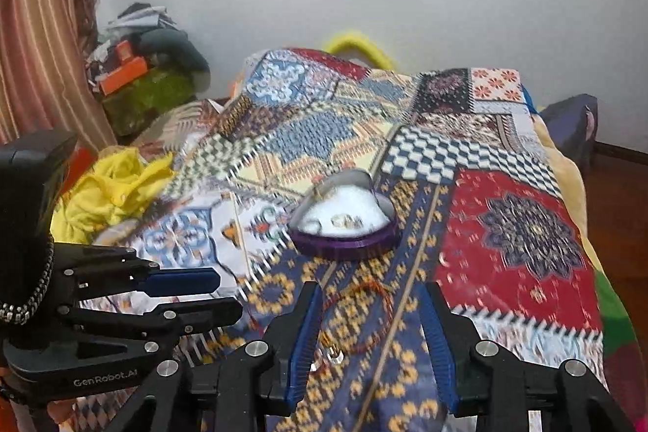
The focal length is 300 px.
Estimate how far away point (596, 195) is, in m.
1.153
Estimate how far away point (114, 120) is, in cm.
127.4
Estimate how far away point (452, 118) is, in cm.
61.8
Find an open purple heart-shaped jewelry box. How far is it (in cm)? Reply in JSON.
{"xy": [345, 243], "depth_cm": 25.7}
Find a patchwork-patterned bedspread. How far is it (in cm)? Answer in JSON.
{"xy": [520, 231], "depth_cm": 26.6}
